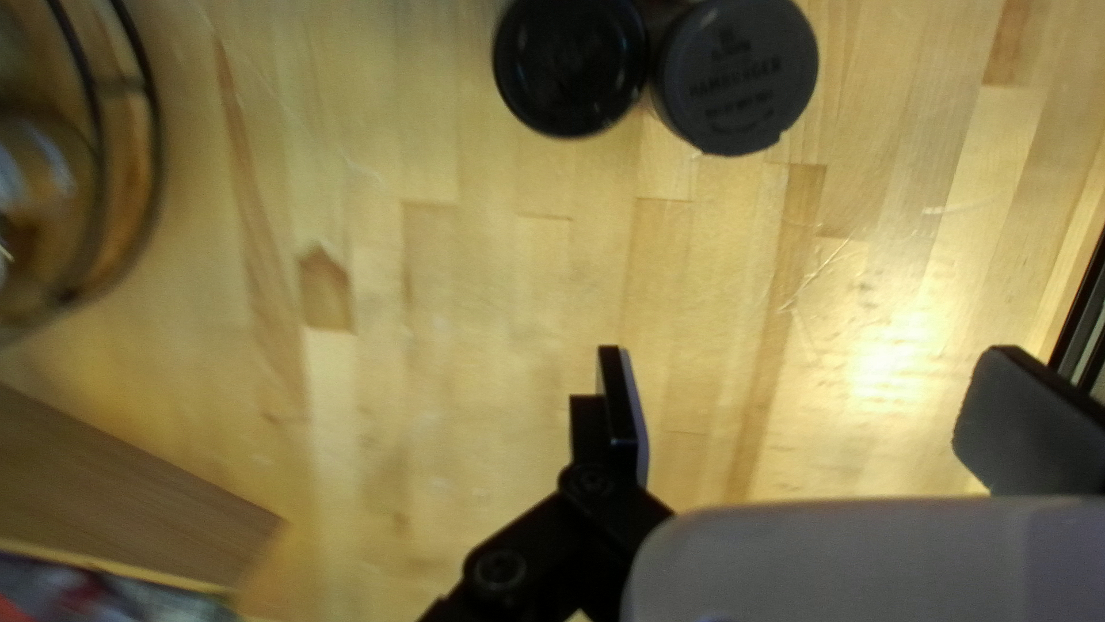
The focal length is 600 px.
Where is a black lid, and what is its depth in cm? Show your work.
Location: (570, 42)
Opposite edges: (494, 68), (647, 68)
Size in the image = 647 - 494 = 153 px
Physical size ≈ 4.3 cm
Distance from the camera = focal length · physical size / size in the image = 600 · 4.3 / 153 = 16.9 cm
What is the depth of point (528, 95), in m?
0.171
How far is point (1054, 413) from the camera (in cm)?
12.2
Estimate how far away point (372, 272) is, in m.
0.311
